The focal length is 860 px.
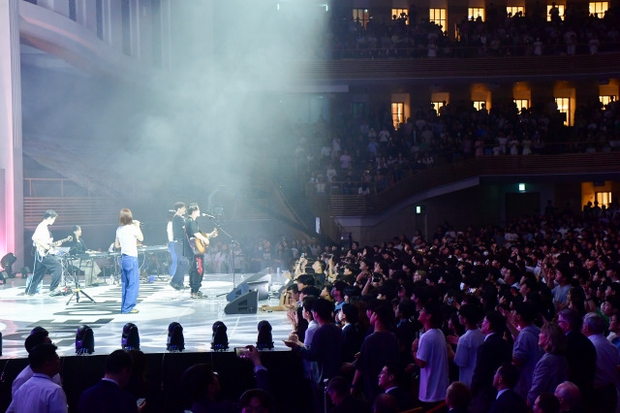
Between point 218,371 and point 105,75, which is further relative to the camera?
point 105,75

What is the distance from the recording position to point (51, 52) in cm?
2544

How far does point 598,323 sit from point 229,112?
2656 centimetres

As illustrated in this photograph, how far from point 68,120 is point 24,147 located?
4.54 m

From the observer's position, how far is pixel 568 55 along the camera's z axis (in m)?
33.8

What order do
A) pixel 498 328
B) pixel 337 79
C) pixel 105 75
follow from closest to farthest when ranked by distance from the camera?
pixel 498 328 < pixel 105 75 < pixel 337 79

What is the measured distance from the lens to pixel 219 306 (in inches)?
603

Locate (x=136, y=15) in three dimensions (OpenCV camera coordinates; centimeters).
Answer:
(-630, -690, 3120)

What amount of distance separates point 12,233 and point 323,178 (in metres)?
11.3

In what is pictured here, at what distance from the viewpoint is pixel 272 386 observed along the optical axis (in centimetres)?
837

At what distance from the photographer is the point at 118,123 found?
106 ft

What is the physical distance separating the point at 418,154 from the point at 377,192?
267 cm

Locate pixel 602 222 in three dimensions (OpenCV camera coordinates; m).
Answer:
(9.32, 0.51, 27.47)

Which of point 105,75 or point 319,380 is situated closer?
point 319,380

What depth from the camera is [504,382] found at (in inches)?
245

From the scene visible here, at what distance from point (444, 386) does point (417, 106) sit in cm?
3109

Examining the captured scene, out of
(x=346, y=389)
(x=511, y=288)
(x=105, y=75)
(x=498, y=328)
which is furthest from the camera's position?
(x=105, y=75)

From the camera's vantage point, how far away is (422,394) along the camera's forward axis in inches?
296

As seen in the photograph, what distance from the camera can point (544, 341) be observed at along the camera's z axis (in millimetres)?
6930

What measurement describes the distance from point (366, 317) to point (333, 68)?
26231 mm

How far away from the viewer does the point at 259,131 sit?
108ft

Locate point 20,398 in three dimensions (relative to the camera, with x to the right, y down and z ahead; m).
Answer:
(-1.97, 1.31, 5.88)

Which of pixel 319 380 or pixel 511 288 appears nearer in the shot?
pixel 319 380
